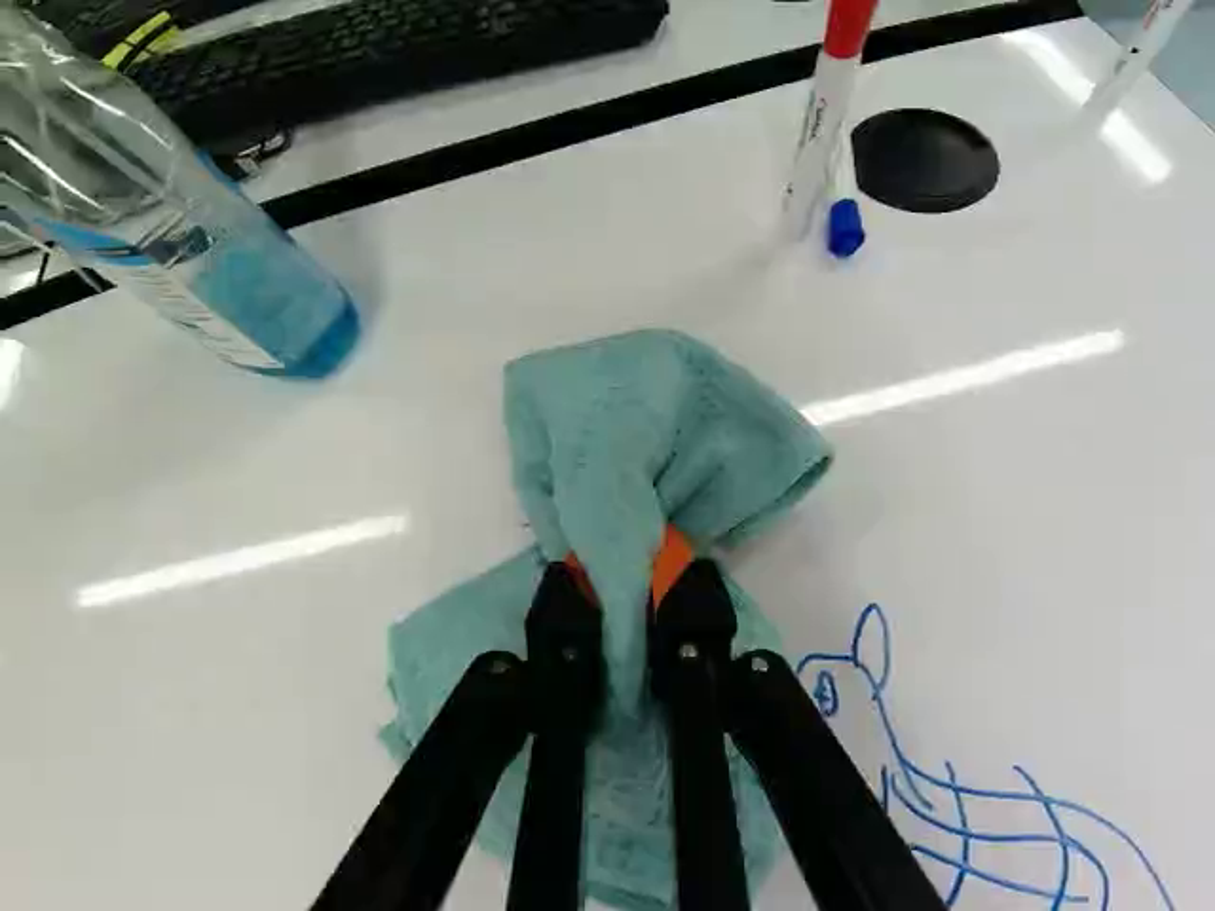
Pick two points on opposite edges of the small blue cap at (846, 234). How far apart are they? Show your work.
True size: about 3.0 cm
Edges: (846, 200), (846, 257)
Apparent size = 257 - 200 = 57 px
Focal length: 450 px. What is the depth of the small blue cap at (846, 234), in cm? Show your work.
Distance = focal length * true size / apparent size = 450 * 3.0 / 57 = 23.7 cm
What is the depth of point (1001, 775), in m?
0.169
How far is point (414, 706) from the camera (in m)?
0.177
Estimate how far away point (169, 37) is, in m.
0.395
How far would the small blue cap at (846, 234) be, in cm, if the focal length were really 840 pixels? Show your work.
Distance = focal length * true size / apparent size = 840 * 3.0 / 57 = 44.2 cm
